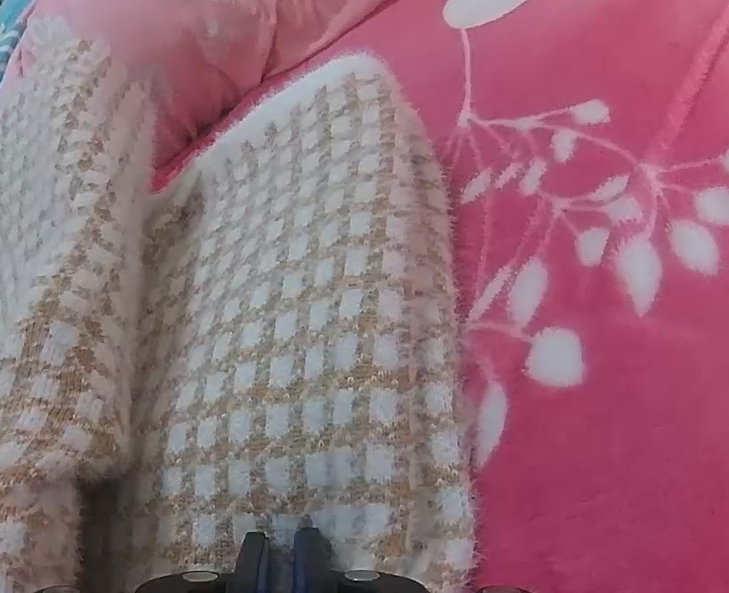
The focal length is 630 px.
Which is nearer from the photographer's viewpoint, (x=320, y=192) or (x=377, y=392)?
(x=377, y=392)

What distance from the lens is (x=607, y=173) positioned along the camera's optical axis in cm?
19.1

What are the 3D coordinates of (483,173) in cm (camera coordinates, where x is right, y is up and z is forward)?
(4.6, 4.8, 24.1)

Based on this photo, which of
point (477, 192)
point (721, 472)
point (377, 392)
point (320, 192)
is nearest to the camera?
point (721, 472)

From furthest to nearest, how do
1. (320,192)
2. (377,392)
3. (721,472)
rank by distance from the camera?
(320,192) > (377,392) > (721,472)

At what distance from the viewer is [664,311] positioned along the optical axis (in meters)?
0.144

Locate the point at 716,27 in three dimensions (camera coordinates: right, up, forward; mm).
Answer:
(132, 104, 198)

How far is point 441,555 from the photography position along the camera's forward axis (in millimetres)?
122

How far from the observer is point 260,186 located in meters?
0.208

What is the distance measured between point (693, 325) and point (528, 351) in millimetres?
46

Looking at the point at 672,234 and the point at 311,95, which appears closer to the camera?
the point at 672,234

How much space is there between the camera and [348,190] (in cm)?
17.9

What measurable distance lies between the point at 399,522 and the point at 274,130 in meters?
0.151

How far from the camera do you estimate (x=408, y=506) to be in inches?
4.78

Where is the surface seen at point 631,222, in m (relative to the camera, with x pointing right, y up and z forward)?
(0.075, 0.023, 0.170)

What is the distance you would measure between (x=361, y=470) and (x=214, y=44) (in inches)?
18.64

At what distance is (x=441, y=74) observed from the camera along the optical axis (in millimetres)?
342

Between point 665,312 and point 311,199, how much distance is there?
10.2 centimetres

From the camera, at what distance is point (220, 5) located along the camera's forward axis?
0.491 m

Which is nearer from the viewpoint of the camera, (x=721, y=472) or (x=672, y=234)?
(x=721, y=472)

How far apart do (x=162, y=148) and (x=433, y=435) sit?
1.681ft

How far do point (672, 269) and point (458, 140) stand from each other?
14.5cm

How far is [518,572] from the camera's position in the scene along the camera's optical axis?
126 mm
